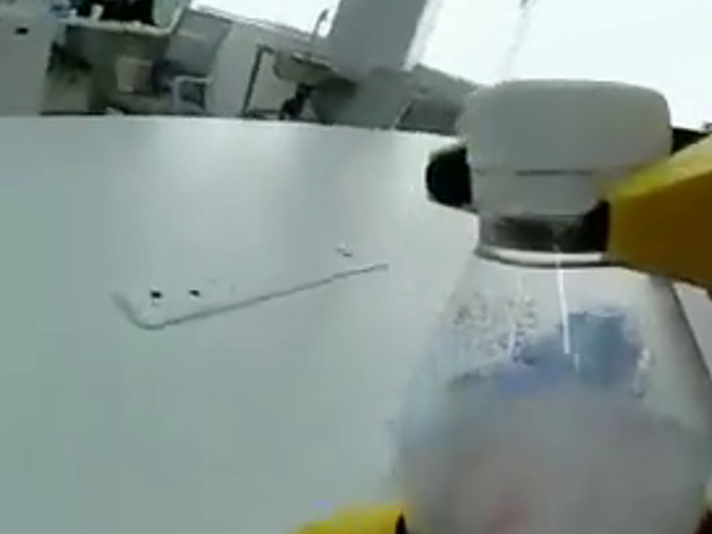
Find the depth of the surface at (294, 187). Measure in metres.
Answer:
0.775 metres.
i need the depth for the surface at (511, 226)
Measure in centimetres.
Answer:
7.6 centimetres.
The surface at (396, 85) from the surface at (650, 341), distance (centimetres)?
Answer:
174.6 centimetres.
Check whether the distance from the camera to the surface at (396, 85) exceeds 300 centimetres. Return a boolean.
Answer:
False
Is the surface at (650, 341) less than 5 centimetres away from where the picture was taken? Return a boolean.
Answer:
False
